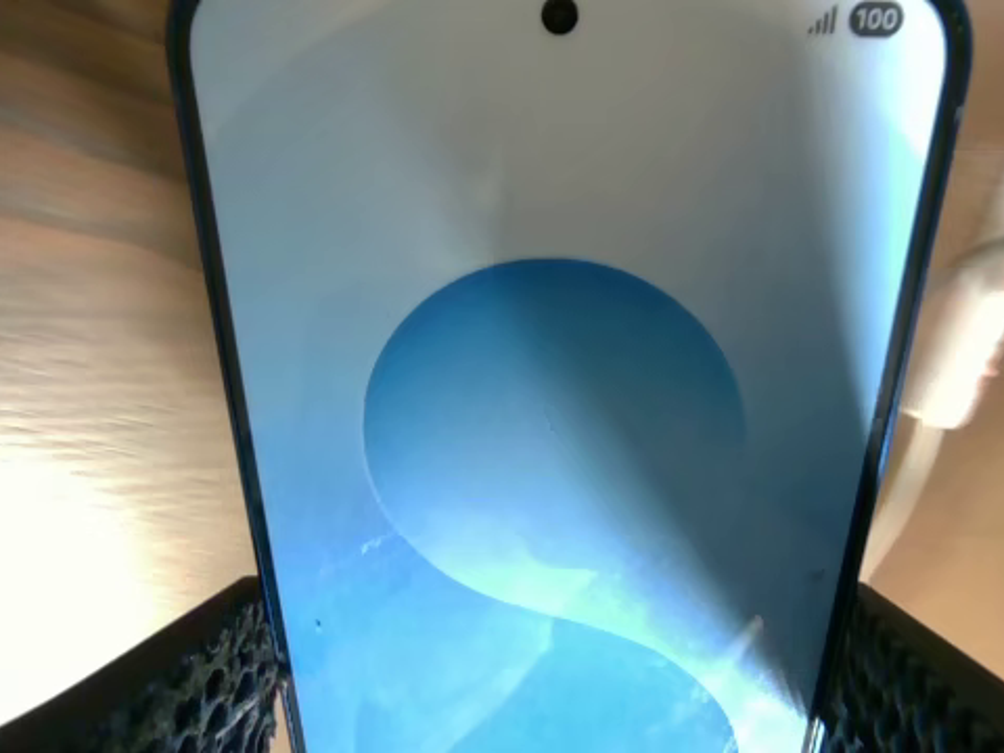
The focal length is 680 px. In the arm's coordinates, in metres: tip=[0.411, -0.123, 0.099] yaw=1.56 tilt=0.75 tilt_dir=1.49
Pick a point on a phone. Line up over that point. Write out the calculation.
Phone: pixel (569, 208)
Going straight down, the gripper lands at: (552, 617)
Offset right in the image: about 0.004 m
Offset up in the image: about 0.056 m
Image right, in the arm's axes = (cos(yaw), sin(yaw)) = (cos(1.56), sin(1.56)) = (0.011, 1.000)
Image up, in the arm's axes = (-sin(yaw), cos(yaw)) = (-1.000, 0.011)
Move = offset right * image right + offset up * image up = 0.004 * (0.011, 1.000) + 0.056 * (-1.000, 0.011) = (-0.056, 0.005) m
Goal = tip + move = (0.411, -0.123) + (-0.056, 0.005) = (0.355, -0.118) m
Length of the move = sqrt((-0.056)^2 + 0.005^2) = 0.056 m
Lined up before moving (within 0.02 m)? 0.056 >= 0.02, so no
